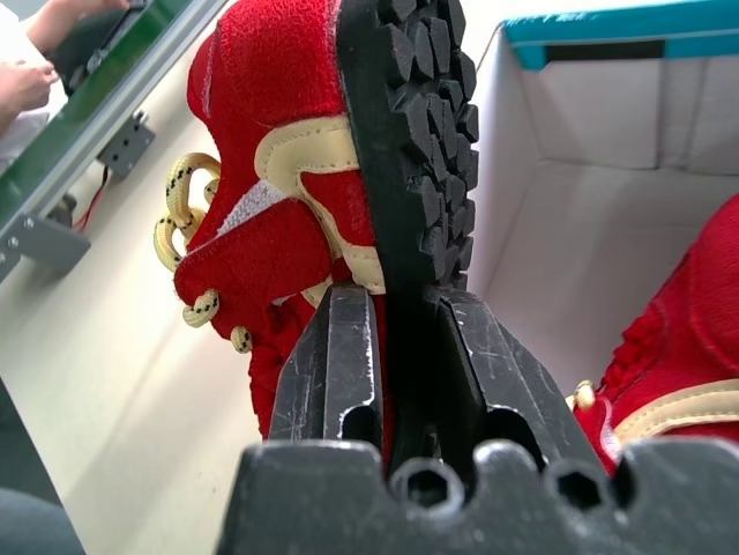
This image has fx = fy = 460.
Distance of the spot at (476, 530) from camera < 2 centimetres? -> No
Distance of the spot at (584, 190) from camera < 10 centimetres? -> No
Distance of the spot at (657, 163) from camera < 40 centimetres? -> Yes
Distance of the spot at (300, 132) from camera < 5.9 centimetres? -> No
Distance of the spot at (195, 261) from camera < 6 centimetres? -> No
Distance of the spot at (105, 312) from camera < 80 centimetres? -> Yes
